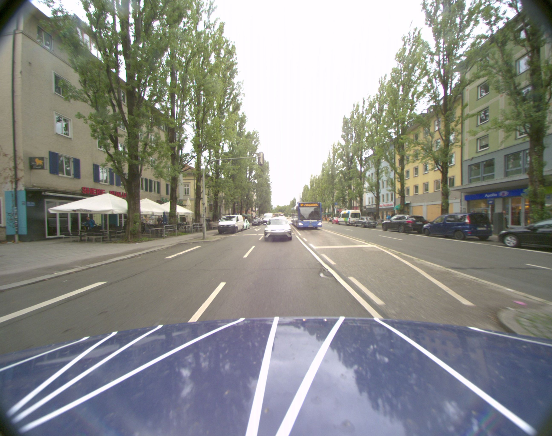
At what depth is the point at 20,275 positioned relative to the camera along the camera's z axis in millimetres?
6152

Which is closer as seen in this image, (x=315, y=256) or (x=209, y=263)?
(x=209, y=263)

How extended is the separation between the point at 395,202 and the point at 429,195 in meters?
9.17

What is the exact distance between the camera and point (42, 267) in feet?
23.3

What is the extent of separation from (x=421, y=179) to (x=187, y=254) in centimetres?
3543

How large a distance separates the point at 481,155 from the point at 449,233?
16.3 m

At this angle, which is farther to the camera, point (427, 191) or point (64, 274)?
point (427, 191)

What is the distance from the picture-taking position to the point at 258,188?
168 ft

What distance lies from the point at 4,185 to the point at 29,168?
185 centimetres

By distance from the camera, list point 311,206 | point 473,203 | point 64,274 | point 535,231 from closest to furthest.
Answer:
point 64,274 < point 535,231 < point 311,206 < point 473,203

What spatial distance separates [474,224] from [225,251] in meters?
14.5

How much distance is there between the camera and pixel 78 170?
15822 mm

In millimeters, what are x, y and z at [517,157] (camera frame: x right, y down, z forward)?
(23879, -6241, 19250)

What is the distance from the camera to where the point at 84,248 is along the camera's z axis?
11.1 m

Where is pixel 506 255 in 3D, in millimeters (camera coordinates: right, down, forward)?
(9362, 1437, 7901)

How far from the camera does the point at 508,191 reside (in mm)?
18581

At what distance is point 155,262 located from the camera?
25.5 feet

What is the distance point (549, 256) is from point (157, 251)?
1742cm

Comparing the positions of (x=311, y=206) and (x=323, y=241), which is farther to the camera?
(x=311, y=206)

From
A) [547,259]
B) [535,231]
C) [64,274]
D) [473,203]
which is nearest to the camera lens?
[64,274]

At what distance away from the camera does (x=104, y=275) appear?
20.1 ft

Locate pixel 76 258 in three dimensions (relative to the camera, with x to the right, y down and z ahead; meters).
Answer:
(-9.01, 1.70, 8.71)

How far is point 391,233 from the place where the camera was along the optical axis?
18.6 m
